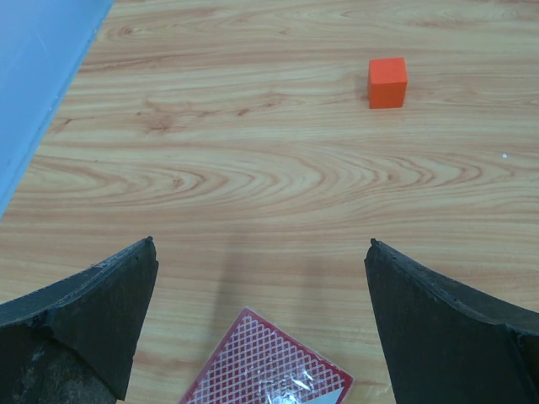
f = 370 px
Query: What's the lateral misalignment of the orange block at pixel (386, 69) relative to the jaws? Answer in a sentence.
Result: In the left-right direction, the orange block at pixel (386, 69) is displaced from the claw by 8.6 cm right.
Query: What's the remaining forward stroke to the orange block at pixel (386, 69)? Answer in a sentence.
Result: Along the gripper's pointing direction, the orange block at pixel (386, 69) lies ahead of the fingertips by 15.4 cm.
